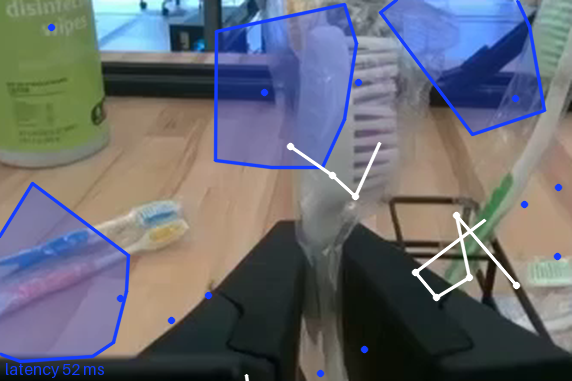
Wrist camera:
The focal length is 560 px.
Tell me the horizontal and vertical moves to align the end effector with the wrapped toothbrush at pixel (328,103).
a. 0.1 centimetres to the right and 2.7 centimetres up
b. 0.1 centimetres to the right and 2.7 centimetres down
a
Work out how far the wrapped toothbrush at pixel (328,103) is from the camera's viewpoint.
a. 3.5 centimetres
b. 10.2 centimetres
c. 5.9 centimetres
b
